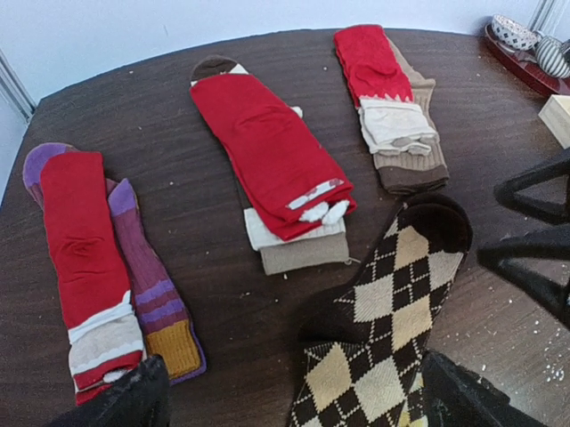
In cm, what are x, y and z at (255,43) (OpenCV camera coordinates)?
(-6.2, -29.2, 42.8)

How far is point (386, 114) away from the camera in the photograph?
0.309 meters

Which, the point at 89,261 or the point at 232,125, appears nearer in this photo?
the point at 89,261

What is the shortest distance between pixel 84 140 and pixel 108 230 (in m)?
0.183

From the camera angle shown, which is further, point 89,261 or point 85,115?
point 85,115

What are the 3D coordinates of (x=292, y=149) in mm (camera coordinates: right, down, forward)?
(-1, -70, 285)

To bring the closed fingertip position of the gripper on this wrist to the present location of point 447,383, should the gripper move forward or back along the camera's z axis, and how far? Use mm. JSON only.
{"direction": "back", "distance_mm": 19}

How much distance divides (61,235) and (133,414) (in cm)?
25.2

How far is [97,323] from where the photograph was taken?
0.198 m

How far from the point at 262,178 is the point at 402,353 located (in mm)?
188

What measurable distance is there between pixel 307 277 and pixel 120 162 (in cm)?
25.0

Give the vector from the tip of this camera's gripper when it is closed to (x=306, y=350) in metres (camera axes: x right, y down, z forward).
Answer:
(0.008, 0.034, 0.096)

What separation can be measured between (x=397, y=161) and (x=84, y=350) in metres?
0.343

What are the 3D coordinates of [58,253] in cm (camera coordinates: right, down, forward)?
(-23.0, 3.1, 23.0)

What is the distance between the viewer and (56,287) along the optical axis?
9.12 inches

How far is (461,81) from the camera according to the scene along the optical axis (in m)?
0.397

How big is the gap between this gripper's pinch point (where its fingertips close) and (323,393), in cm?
12.3

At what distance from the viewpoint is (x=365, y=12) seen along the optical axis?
17.77 inches

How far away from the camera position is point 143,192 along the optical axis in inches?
11.23

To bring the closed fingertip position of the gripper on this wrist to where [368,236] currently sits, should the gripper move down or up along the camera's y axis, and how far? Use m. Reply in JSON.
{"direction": "up", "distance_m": 0.040}

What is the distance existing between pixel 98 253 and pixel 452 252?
31.9cm

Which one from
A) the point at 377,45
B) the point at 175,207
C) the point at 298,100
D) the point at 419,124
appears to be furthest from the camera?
the point at 377,45

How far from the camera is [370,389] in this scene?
0.181 m

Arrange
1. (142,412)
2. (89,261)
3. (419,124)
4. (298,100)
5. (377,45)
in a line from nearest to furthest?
(142,412), (89,261), (419,124), (298,100), (377,45)

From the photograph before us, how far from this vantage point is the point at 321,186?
0.265 metres

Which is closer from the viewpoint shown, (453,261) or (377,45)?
(453,261)

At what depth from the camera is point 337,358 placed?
19.3cm
